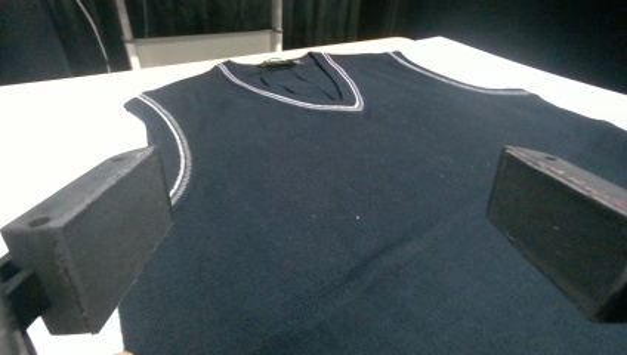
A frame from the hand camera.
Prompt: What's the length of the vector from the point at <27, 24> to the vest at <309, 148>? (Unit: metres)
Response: 1.523

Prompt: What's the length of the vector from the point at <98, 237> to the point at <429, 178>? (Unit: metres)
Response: 0.238

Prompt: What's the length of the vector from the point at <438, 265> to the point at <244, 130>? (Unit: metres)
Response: 0.196

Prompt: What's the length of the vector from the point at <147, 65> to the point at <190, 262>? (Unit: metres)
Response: 1.646

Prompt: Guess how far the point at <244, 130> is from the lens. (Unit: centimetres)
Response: 29.4

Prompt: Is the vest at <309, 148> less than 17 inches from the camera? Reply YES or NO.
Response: YES.

